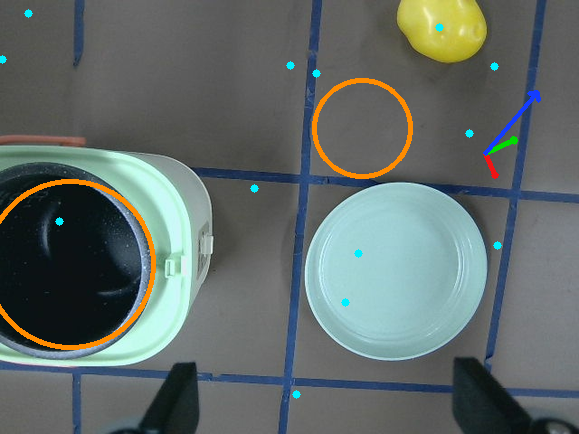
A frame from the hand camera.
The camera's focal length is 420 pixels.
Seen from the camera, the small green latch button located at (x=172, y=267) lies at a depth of 28.9 cm.
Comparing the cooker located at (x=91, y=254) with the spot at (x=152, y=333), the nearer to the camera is the spot at (x=152, y=333).
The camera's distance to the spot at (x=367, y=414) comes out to 50.7 cm.
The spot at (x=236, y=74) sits 44.4 cm from the camera.
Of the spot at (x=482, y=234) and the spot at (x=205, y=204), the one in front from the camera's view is the spot at (x=205, y=204).
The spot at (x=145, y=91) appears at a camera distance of 44.3 cm.
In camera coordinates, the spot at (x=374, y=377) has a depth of 50.1 cm.
